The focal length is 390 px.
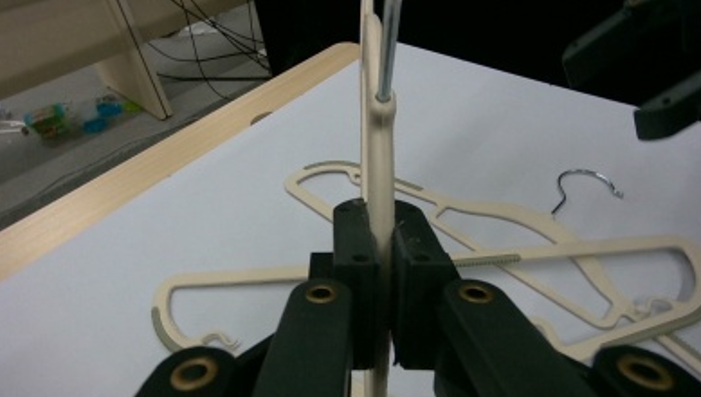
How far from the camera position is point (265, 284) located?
0.308 metres

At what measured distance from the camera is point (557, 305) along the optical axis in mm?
284

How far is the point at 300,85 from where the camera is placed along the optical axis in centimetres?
55.9

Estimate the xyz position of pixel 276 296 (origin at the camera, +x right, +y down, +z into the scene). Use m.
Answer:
(-0.057, 0.076, 0.299)

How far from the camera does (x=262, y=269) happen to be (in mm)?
314

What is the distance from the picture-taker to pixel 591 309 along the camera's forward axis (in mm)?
280

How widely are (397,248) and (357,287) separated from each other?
14 mm

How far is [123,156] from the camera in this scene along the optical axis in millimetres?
1463

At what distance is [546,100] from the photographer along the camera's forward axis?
465 mm

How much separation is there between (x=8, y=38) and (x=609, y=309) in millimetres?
1651

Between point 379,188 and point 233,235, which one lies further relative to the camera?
point 233,235

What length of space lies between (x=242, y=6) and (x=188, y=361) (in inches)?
81.65

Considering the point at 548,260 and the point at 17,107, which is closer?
the point at 548,260

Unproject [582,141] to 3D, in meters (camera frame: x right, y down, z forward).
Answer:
(0.240, -0.059, 0.408)

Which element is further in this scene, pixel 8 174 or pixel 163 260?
pixel 8 174

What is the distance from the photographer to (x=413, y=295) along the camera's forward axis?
0.253ft

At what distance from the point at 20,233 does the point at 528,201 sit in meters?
0.499

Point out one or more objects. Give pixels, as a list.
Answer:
- thin cream bar (375, 157)
